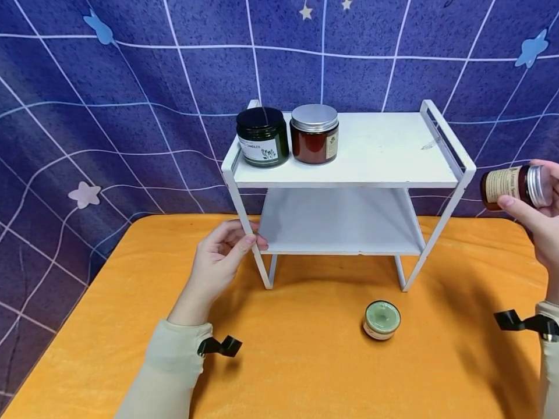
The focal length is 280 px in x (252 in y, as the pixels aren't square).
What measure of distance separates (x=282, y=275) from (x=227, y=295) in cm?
11.9

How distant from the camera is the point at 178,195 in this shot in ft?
2.329

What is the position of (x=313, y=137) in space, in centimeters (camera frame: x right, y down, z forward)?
(4.2, -9.8, 33.9)

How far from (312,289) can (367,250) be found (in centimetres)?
18.2

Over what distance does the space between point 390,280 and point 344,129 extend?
0.369 meters

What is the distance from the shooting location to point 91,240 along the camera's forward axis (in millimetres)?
726

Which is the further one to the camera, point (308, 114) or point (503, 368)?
point (503, 368)

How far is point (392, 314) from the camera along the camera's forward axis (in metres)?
0.457

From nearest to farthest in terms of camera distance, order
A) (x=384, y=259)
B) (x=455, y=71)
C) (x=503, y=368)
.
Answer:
(x=455, y=71) < (x=503, y=368) < (x=384, y=259)

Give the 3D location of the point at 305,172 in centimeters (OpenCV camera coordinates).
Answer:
(3.4, -5.2, 35.1)

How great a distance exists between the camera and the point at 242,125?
33.6cm

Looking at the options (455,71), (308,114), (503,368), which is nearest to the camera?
(308,114)

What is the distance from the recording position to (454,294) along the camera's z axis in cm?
52.7

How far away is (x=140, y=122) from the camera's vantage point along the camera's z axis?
1.808ft

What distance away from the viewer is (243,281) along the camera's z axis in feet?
2.008

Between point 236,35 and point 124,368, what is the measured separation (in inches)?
24.68

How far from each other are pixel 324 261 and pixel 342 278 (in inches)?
2.30

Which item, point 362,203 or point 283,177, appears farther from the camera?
point 362,203

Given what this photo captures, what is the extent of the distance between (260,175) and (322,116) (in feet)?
0.362

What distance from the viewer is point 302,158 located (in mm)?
359

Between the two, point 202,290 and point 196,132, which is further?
point 196,132

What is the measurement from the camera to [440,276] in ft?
1.845

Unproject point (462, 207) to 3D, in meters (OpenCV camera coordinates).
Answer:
(0.455, -0.005, 0.637)
